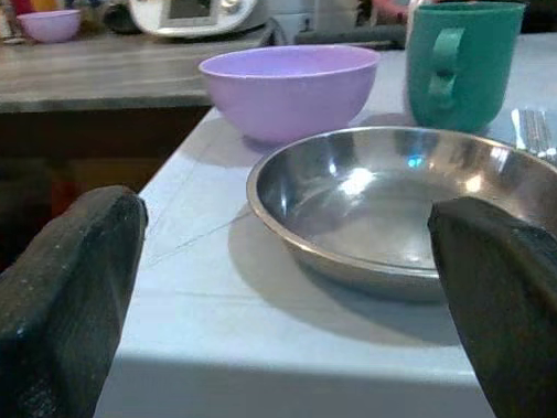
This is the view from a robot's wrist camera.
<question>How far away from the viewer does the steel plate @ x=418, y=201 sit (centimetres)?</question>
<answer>26.5 centimetres</answer>
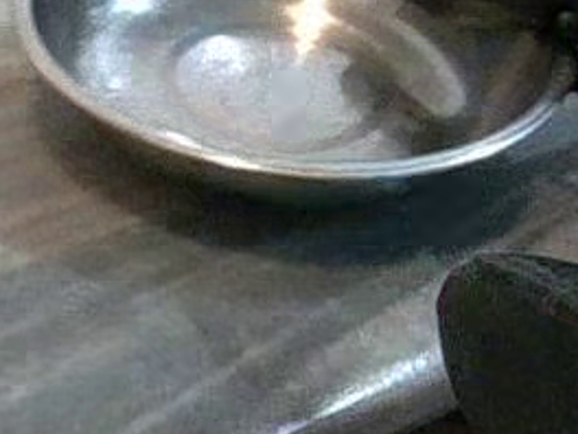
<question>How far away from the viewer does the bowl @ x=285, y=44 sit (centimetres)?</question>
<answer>31.0 centimetres</answer>
